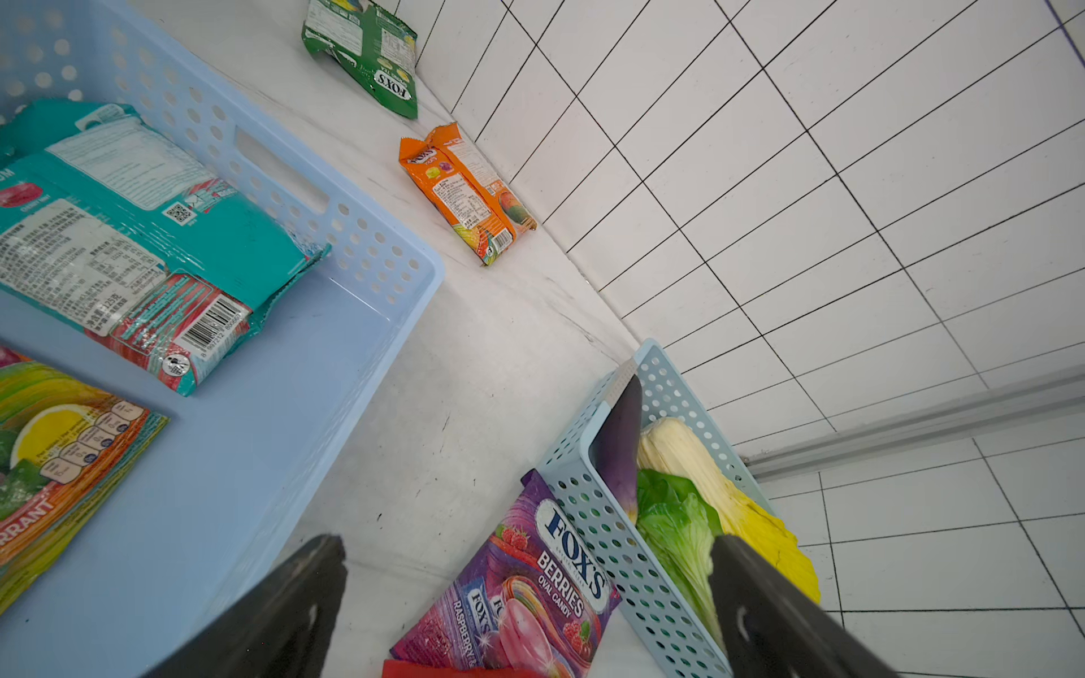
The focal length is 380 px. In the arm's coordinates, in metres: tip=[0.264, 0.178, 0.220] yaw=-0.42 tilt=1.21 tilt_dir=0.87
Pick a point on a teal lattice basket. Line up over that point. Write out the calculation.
Teal lattice basket: pixel (593, 529)
Going straight down, the gripper lands at: (323, 609)
Offset right in the image: about 0.193 m
Offset up in the image: about 0.062 m
Image right, in the arm's axes = (cos(yaw), sin(yaw)) = (cos(-0.42), sin(-0.42)) = (0.913, -0.408)
Image up, in the arm's axes = (-sin(yaw), cos(yaw)) = (0.408, 0.913)
Move = offset right * image right + offset up * image up = 0.193 * (0.913, -0.408) + 0.062 * (0.408, 0.913) = (0.202, -0.022) m
Target = tip + move = (0.264, 0.178) + (0.202, -0.022) = (0.466, 0.156) m
Length of the move = sqrt(0.202^2 + (-0.022)^2) = 0.203 m
Lined up before the move (within 0.02 m)? 0.203 >= 0.02, so no
